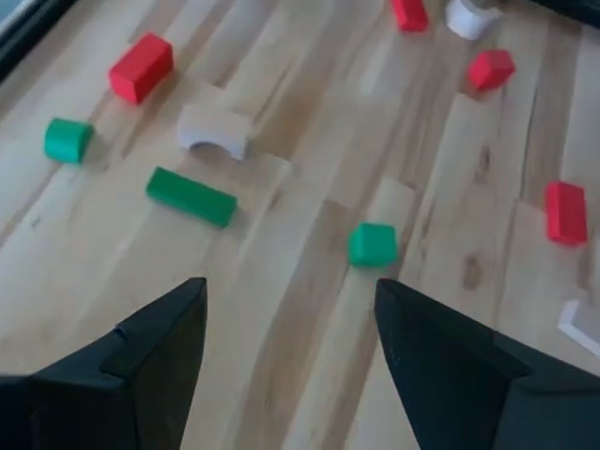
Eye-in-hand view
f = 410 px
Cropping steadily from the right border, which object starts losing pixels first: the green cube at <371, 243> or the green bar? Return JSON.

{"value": "the green cube"}

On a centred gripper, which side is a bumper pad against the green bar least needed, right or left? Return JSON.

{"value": "right"}

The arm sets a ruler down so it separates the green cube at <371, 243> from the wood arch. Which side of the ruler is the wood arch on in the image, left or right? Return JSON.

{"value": "left"}

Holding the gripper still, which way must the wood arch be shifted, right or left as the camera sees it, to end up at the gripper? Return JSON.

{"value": "right"}

